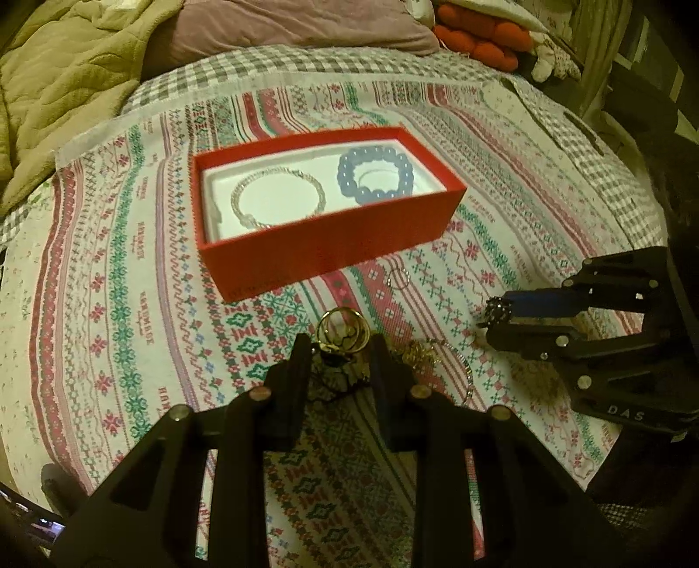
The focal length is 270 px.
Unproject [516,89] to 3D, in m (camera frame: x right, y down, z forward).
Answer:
(0.420, -0.440, 0.413)

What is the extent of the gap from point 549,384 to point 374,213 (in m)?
0.191

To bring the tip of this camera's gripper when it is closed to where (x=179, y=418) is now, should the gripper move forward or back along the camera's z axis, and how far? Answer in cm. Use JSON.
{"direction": "back", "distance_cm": 6.8}

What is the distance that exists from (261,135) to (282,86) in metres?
0.101

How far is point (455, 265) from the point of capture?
0.206 meters

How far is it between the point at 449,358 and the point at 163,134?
0.387 meters

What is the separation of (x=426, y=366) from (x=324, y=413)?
0.235 feet

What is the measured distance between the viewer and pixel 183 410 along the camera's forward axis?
6.6 centimetres

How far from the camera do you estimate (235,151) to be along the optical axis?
172 mm

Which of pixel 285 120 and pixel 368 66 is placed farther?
pixel 368 66

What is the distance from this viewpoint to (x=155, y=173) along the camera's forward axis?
0.217m

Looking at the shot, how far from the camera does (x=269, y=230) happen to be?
129 millimetres

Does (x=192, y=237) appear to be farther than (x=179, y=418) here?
Yes

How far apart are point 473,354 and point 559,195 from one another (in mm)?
321

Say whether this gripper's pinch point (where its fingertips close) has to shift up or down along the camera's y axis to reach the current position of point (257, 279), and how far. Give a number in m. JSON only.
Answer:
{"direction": "up", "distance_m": 0.033}

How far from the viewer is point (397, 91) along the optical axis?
356 mm

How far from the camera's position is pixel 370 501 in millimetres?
110

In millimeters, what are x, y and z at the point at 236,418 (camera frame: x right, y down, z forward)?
(-30, 41, 66)

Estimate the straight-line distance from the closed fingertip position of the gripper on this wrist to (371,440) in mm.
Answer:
62

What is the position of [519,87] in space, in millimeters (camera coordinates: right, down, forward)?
(439, -459, 417)

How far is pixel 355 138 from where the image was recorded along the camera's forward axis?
0.206m

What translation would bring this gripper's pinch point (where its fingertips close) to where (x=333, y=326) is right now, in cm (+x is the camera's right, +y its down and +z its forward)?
(-0.2, -1.0, 0.3)

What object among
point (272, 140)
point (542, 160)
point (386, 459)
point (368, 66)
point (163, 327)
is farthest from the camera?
point (368, 66)

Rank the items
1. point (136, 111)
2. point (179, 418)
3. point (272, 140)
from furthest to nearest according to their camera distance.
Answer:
point (136, 111) > point (272, 140) > point (179, 418)

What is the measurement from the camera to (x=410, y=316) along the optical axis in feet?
0.590

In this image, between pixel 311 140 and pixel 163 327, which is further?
pixel 311 140

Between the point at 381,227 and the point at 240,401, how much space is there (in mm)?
131
